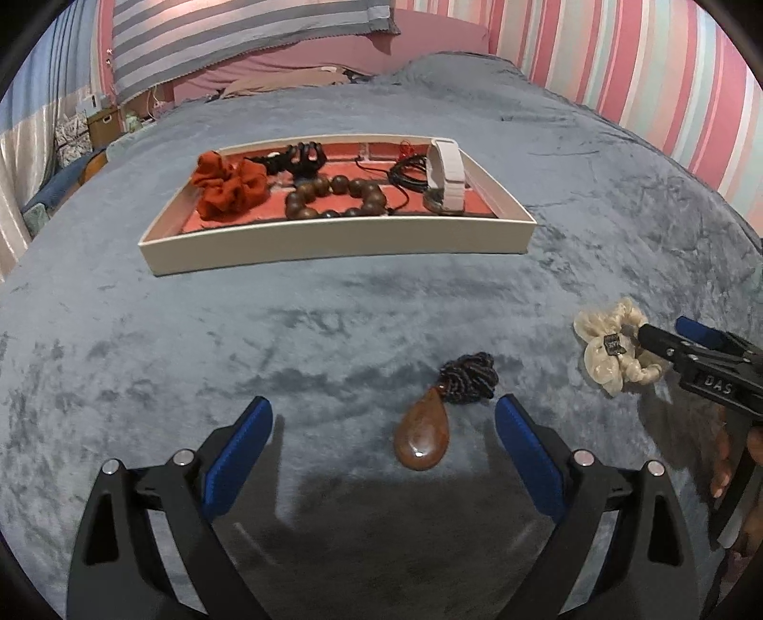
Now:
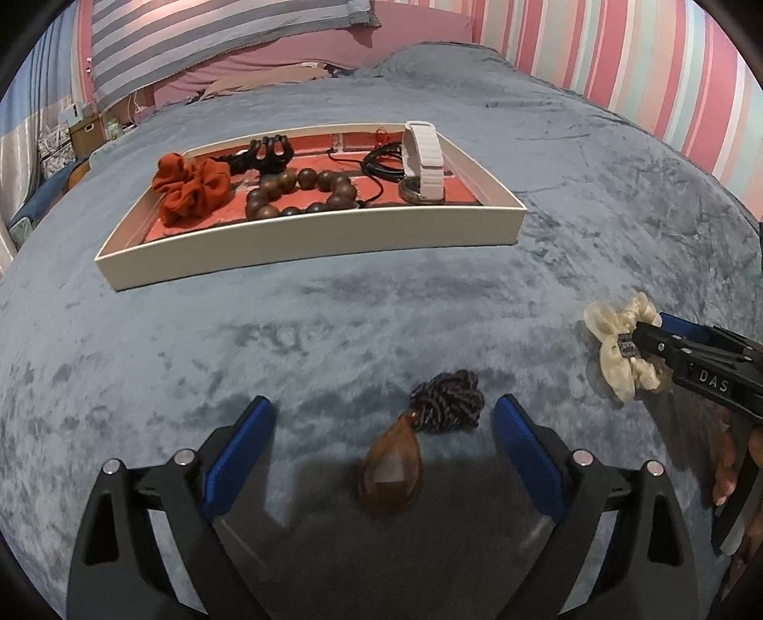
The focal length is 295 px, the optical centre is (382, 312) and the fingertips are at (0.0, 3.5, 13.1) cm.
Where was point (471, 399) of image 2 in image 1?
[489, 374]
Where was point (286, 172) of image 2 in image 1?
[320, 177]
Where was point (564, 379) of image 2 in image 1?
[563, 369]
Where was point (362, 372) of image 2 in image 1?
[397, 352]
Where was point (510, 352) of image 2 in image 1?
[518, 343]
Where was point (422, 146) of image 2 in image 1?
[447, 161]
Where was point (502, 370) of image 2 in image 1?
[512, 357]
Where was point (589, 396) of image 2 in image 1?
[585, 385]
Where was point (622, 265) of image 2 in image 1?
[621, 275]
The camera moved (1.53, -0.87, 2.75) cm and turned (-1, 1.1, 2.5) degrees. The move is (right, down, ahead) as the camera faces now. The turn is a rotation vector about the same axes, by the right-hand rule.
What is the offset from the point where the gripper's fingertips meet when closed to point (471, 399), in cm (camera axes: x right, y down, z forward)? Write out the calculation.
Same point in image 1: (489, 374)
Lens distortion: small
With the camera's turn undone = (489, 374) rotated by (1, -1.1, -2.5) degrees = (485, 364)
Parallax in y = 364 - 399 = -35 px
Pixels from centre = 364 - 312 = 52 px
Depth = (focal length * move down - pixels from centre * move ahead) / parallax = (295 * (-0.87) - 52 * 2.75) / (-35) = (-256.65 - 143) / (-35) = -399.65 / (-35) = 11.4 cm
Right of the camera ≈ 3.7 cm
Down from the camera ≈ 3.6 cm
Offset = (right, down, depth) - fingertips = (3.7, 3.6, 11.4) - (0.0, 3.5, 13.1) = (3.7, 0.1, -1.7) cm
Would closing now pinch that exact spot? maybe
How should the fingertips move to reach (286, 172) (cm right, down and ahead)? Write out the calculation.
Same point in image 1: (320, 177)
Lens distortion: too large to triangulate
Depth by eye ≈ 24.1 cm
Right of the camera ≈ -8.8 cm
Down from the camera ≈ -13.0 cm
Offset = (right, down, depth) - fingertips = (-8.8, -13.0, 24.1) - (0.0, 3.5, 13.1) = (-8.8, -16.5, 11.0) cm
Would closing now pinch that exact spot? no
